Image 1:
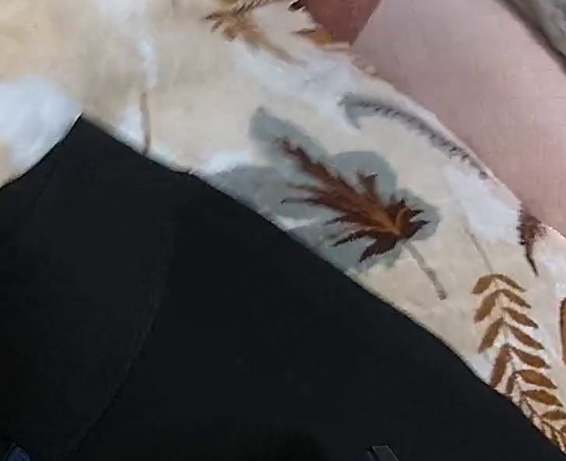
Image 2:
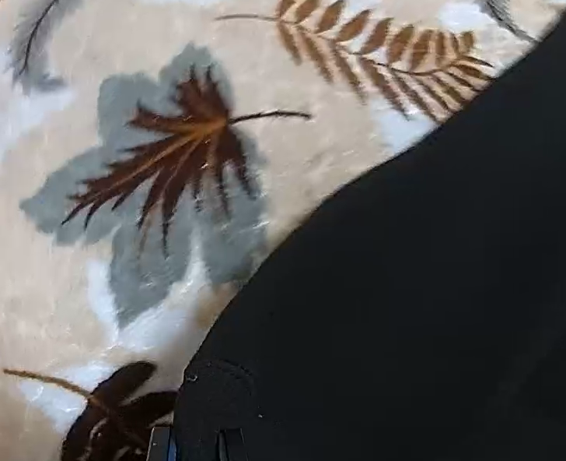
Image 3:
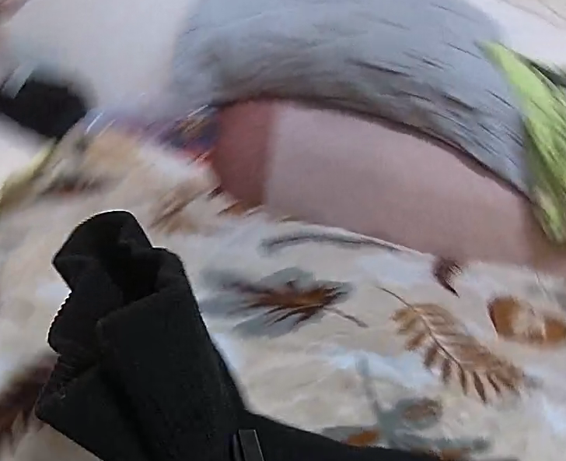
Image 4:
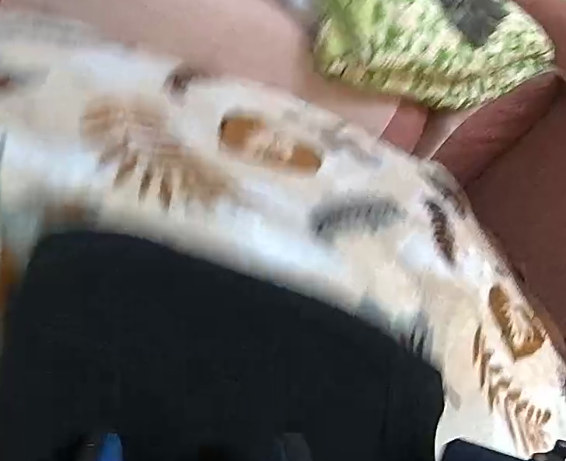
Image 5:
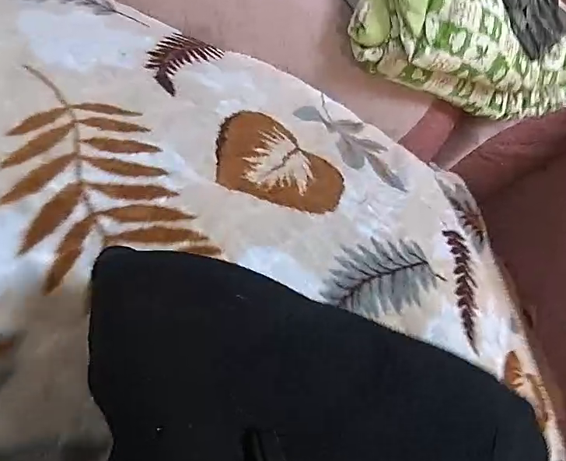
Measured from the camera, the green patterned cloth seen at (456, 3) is 49.3 centimetres away.
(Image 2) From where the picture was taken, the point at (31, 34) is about 29.8 centimetres away.
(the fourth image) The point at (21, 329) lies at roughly 13.7 centimetres from the camera.
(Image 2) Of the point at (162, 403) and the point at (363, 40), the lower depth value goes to the point at (162, 403).
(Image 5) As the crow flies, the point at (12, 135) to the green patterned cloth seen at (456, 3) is 49.6 centimetres.
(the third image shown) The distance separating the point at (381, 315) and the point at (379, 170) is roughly 35.0 centimetres.
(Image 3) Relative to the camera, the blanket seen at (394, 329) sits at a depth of 40.4 centimetres.
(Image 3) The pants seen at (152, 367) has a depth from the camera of 8.8 centimetres.
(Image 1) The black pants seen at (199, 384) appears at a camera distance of 14.6 centimetres.
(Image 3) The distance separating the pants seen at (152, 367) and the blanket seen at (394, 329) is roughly 34.4 centimetres.
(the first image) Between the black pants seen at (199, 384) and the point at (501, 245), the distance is 33.6 centimetres.
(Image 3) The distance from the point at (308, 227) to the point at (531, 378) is 34.9 centimetres.
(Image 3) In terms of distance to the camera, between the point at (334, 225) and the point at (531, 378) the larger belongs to the point at (334, 225).
